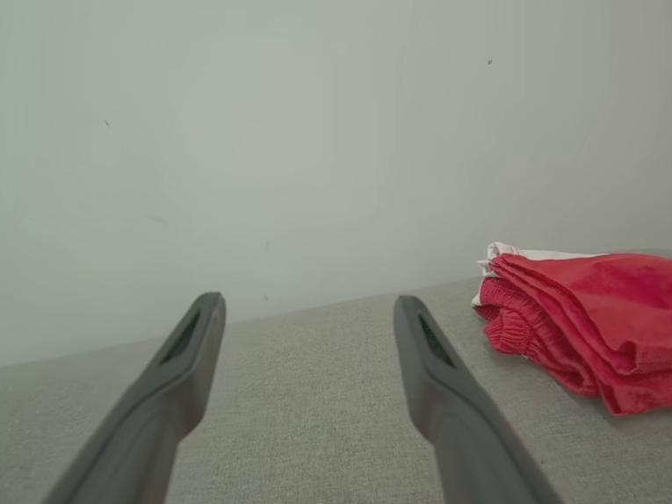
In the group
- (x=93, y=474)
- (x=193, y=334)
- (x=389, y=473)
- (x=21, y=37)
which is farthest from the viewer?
(x=21, y=37)

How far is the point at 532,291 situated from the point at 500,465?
253mm

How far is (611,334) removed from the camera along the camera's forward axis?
0.828 ft

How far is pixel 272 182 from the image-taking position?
0.65 m

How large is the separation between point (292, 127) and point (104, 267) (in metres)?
0.38

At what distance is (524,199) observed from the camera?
67.1 cm

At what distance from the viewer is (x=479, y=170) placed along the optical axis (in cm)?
65.4

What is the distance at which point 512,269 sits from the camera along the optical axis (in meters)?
0.33

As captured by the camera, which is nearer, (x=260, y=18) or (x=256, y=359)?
(x=256, y=359)

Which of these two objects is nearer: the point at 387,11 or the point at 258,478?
the point at 258,478

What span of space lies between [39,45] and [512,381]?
70.5cm

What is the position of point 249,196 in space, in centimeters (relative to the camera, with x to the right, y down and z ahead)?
(-13.4, -8.5, 65.7)

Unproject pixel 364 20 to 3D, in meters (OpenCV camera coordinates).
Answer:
(0.038, -0.314, 0.578)

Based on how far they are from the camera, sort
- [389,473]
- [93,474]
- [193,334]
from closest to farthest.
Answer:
1. [93,474]
2. [193,334]
3. [389,473]

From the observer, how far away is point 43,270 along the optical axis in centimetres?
68.4

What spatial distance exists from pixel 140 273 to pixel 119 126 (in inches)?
9.23

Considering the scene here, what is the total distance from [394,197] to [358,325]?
1.038 ft

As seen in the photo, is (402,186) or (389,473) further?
(402,186)

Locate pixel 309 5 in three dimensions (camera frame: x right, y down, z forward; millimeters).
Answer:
(-35, -331, 570)

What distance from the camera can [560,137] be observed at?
2.097 feet

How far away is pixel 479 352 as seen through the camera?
32.3 centimetres

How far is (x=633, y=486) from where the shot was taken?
0.693 feet

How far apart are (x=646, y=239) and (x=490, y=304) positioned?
508 millimetres
